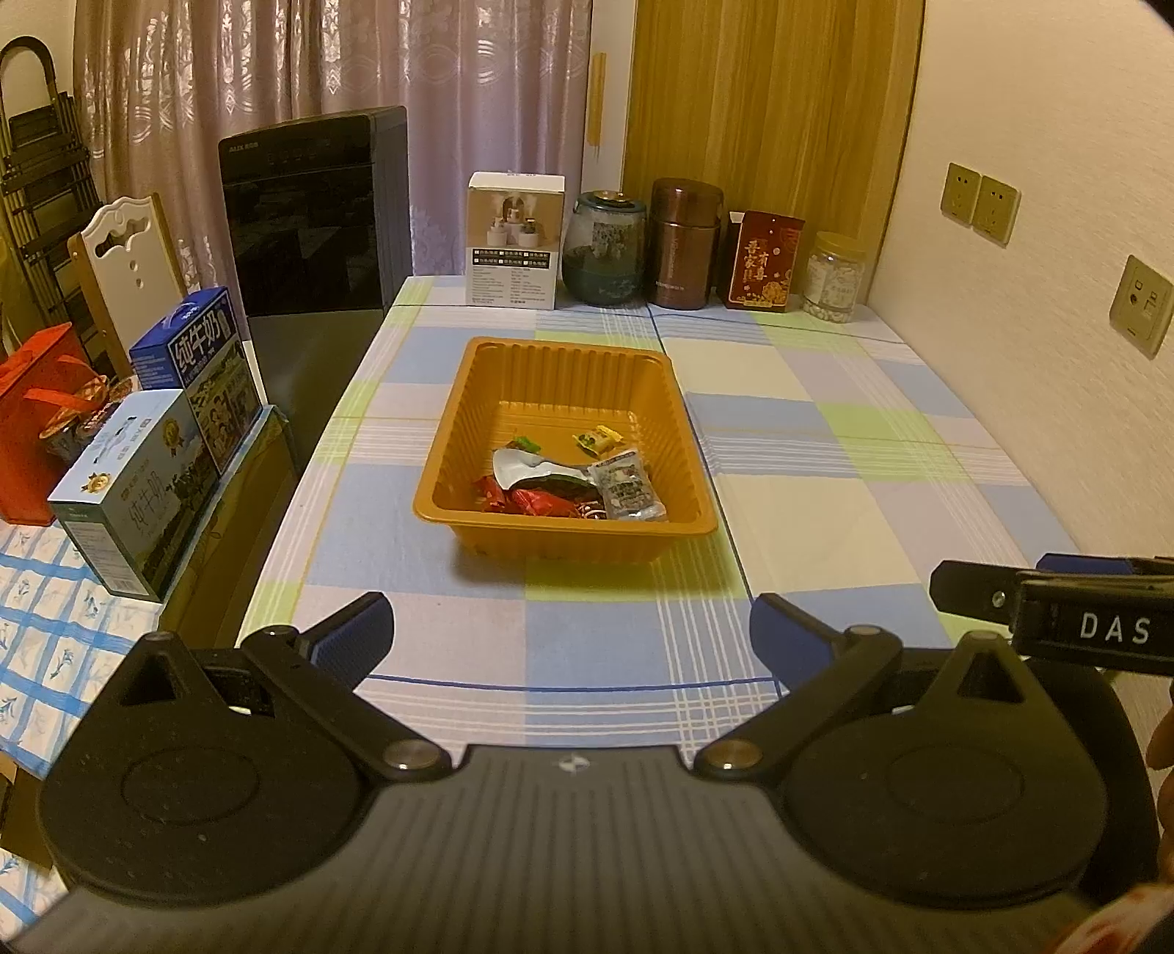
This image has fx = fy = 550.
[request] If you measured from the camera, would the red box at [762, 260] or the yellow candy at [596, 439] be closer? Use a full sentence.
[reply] Comparing how far the red box at [762, 260] and the yellow candy at [596, 439] are from the camera, the nearer is the yellow candy.
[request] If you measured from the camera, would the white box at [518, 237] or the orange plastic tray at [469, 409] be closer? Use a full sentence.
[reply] Comparing how far the white box at [518, 237] and the orange plastic tray at [469, 409] are from the camera, the nearer is the orange plastic tray.
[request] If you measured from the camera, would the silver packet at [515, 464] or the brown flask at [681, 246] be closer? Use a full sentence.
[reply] Comparing how far the silver packet at [515, 464] and the brown flask at [681, 246] are from the camera, the nearer is the silver packet.
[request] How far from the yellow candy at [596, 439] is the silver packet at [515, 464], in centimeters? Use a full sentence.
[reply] Measured point to point, the silver packet at [515, 464] and the yellow candy at [596, 439] are 10.7 cm apart.
